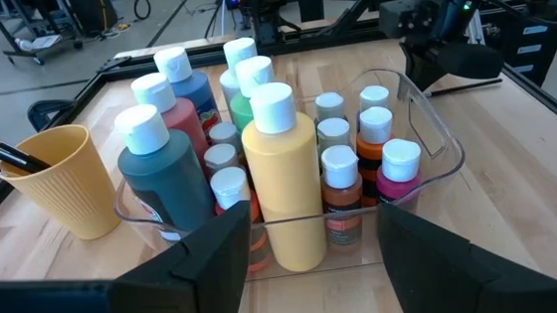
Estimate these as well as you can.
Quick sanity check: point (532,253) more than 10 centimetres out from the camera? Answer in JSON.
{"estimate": true}
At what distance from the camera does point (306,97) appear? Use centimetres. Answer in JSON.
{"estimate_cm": 51.8}
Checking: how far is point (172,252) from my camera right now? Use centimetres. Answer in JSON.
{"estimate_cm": 7.0}
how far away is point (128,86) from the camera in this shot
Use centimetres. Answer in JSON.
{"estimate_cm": 65.9}
